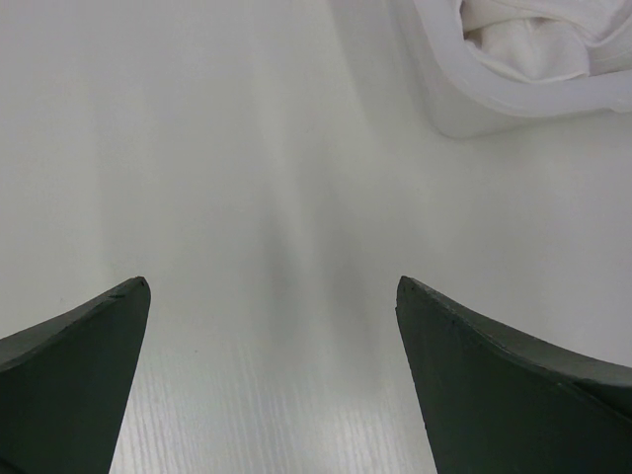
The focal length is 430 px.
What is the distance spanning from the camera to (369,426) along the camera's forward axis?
0.242 meters

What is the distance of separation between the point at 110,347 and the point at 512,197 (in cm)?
25.0

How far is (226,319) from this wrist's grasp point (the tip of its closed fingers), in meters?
0.115

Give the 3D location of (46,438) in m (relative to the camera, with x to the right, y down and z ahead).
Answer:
(-0.053, 0.040, 0.079)

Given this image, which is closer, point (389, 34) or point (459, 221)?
point (459, 221)

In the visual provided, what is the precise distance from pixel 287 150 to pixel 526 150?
154 millimetres

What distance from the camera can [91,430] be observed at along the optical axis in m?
0.099

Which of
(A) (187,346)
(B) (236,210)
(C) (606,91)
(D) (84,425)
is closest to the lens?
(D) (84,425)

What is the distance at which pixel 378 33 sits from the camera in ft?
0.999

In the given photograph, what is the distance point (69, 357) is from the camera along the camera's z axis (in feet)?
0.289

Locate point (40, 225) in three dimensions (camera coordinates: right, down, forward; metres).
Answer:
(-0.179, -0.007, 0.260)

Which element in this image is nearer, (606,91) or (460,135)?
(606,91)

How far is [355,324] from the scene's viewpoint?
0.836 feet

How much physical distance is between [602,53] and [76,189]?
0.297 m

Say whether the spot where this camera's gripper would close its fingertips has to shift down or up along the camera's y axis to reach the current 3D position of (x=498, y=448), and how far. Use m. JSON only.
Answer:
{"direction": "down", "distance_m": 0.024}

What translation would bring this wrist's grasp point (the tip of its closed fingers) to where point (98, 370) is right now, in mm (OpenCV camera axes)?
(-39, 16, -46)

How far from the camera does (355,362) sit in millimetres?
249

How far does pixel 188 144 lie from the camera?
27.8cm

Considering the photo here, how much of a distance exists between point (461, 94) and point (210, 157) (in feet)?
0.528

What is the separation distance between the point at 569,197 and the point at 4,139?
37.4 cm

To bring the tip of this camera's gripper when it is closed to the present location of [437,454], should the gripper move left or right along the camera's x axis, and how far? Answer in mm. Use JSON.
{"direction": "right", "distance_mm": 48}

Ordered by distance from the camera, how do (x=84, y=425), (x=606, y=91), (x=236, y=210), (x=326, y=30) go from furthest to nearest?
(x=326, y=30)
(x=236, y=210)
(x=606, y=91)
(x=84, y=425)

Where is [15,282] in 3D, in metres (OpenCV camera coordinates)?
(-0.190, 0.029, 0.251)

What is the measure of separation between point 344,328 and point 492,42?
0.166m

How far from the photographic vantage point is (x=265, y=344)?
25.0 centimetres

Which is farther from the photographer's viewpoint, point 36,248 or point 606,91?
point 36,248

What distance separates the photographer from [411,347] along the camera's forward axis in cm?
13.8
